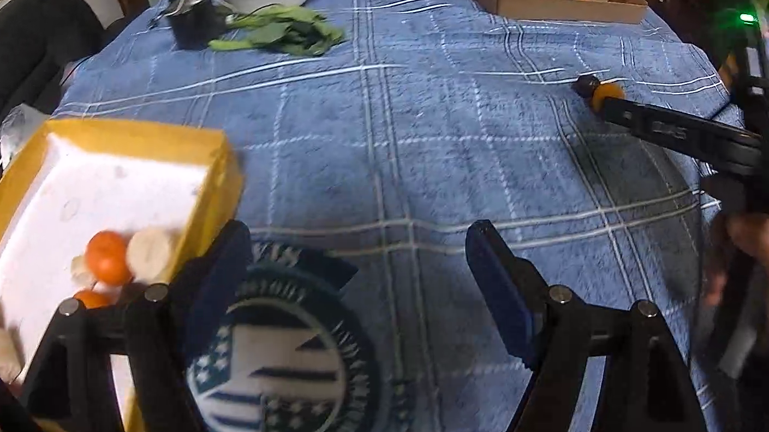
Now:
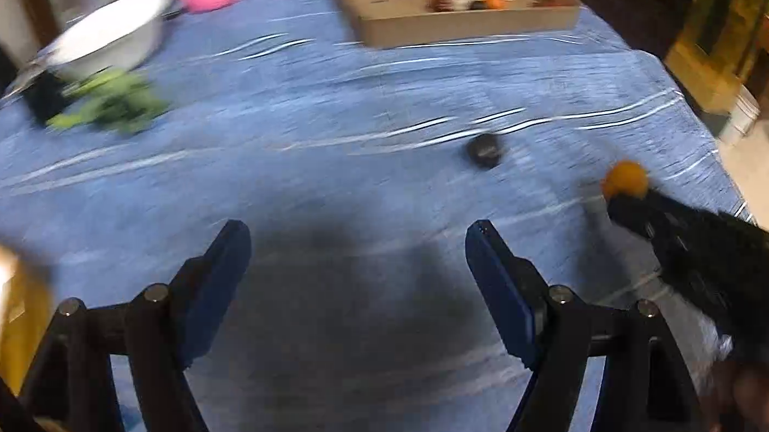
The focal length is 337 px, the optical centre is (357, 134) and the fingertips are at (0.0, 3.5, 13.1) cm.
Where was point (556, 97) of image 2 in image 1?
[631, 68]
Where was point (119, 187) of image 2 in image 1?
[315, 89]
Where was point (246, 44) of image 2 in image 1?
[396, 3]
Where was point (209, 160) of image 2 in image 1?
[400, 74]
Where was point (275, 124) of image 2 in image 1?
[443, 58]
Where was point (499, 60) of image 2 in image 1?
[593, 34]
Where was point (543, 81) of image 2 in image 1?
[622, 55]
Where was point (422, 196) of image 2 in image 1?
[555, 111]
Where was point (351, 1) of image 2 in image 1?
out of view
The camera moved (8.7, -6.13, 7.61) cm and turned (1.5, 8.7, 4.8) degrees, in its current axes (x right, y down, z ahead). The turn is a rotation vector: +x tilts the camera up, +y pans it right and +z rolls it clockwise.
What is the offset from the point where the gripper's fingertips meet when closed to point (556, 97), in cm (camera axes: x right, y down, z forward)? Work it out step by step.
Same point in image 1: (631, 68)
Lens distortion: too large to triangulate
Estimated depth: about 26.0 cm
Right of the camera: about 17.7 cm
Down from the camera: about -3.3 cm
From the fingertips = (right, down, depth) - fingertips = (17.7, -3.3, 26.0) - (0.0, 3.5, 13.1) = (17.7, -6.8, 12.9) cm
Between the fingers? no
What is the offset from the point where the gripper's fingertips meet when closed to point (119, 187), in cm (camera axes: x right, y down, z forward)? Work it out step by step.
Same point in image 1: (315, 89)
Lens distortion: too large to triangulate
Estimated depth: about 19.2 cm
Right of the camera: about -16.8 cm
Down from the camera: about 3.7 cm
From the fingertips = (right, down, depth) - fingertips = (-16.8, 3.7, 19.2) - (0.0, 3.5, 13.1) = (-16.8, 0.2, 6.1) cm
Between the fingers? no
